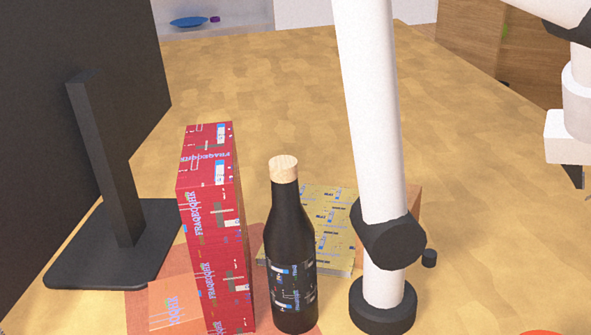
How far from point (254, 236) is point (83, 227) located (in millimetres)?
290

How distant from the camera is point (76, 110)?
1.975 ft

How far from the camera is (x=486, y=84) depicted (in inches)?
48.72

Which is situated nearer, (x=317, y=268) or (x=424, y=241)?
(x=424, y=241)

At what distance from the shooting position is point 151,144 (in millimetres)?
1044

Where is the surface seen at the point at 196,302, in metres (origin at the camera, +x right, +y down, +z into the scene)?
(-0.127, 0.173, 0.590)

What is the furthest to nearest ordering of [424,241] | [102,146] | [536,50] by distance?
[536,50] → [102,146] → [424,241]

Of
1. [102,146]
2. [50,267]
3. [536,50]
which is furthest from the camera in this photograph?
[536,50]

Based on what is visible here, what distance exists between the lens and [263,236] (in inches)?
20.44

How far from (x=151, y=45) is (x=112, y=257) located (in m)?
0.391

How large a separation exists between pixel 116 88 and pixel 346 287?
46.1cm

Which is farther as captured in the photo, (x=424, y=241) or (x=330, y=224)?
(x=330, y=224)

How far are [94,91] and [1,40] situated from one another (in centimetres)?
13.9

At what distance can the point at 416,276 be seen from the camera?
646 millimetres

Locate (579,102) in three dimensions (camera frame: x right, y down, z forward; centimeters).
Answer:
(27.1, -6.2, 43.9)

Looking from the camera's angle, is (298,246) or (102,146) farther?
(102,146)

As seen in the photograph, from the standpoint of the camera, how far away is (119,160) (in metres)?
0.673

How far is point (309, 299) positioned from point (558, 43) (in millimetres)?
1796

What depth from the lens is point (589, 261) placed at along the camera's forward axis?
0.652 m

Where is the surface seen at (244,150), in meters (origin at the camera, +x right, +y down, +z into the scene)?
(-0.111, -0.037, 0.996)

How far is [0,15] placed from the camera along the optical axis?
0.476 meters

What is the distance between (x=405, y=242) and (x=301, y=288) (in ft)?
0.437

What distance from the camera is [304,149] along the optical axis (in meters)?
0.983
